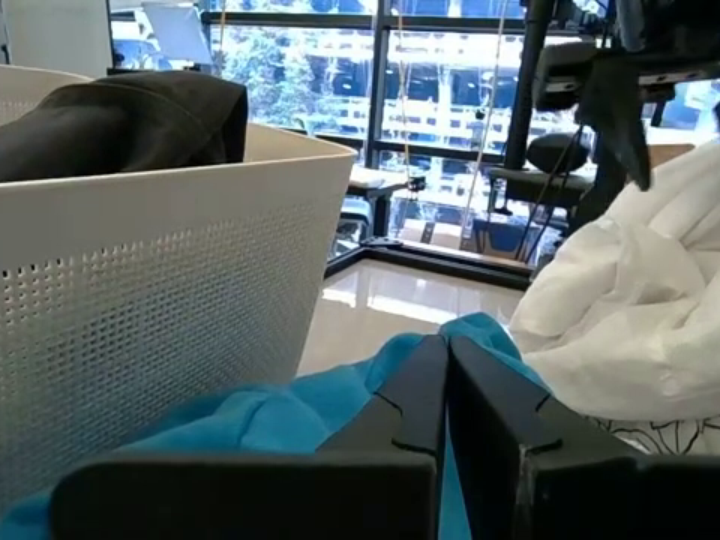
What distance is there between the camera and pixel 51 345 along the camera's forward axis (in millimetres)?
176

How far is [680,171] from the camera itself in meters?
0.334

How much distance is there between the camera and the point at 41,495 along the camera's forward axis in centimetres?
18.5

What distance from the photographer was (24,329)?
0.542ft

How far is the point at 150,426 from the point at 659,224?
34.4 centimetres

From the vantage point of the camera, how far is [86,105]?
239mm

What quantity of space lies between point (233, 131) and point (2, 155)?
0.108 m

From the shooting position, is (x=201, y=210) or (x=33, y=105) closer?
(x=201, y=210)

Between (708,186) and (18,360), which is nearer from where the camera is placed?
(18,360)

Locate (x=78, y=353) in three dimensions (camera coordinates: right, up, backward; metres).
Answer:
(-0.105, -0.031, -0.187)

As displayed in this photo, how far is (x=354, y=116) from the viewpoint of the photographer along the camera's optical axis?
3303 millimetres

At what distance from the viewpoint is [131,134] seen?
23.9 centimetres

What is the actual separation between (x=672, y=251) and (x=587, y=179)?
907mm

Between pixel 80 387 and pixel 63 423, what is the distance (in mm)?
15

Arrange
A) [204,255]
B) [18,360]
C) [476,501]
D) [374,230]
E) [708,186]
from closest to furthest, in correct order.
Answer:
[476,501] < [18,360] < [204,255] < [708,186] < [374,230]

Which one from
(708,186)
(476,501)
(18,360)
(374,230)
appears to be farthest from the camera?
(374,230)

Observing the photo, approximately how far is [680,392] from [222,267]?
0.283m

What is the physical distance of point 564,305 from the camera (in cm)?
33.5

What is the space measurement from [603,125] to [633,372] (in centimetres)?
16.5

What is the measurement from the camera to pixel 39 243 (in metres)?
0.159

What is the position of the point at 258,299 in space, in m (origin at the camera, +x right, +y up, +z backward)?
(-0.057, -0.017, -0.282)

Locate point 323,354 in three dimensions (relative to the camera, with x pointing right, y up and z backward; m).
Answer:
(-0.037, -0.089, -0.510)

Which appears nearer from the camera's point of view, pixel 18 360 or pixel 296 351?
pixel 18 360
